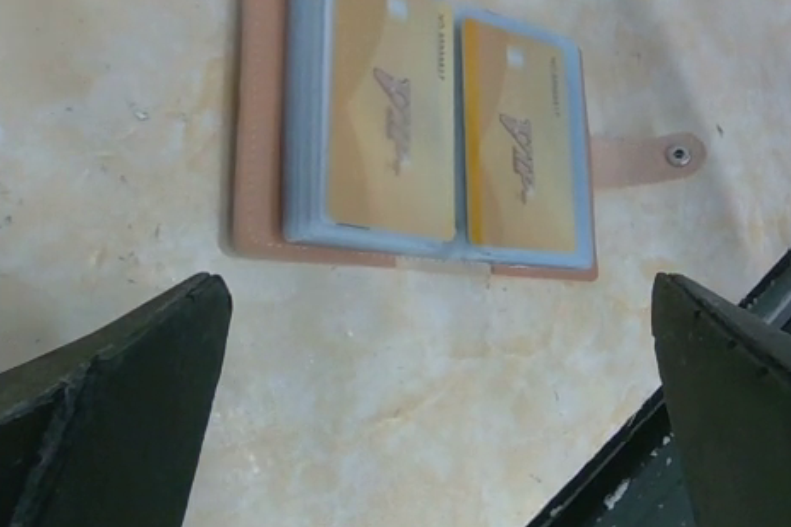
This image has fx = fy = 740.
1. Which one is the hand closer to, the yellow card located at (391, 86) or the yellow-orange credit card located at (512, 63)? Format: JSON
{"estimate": "yellow card"}
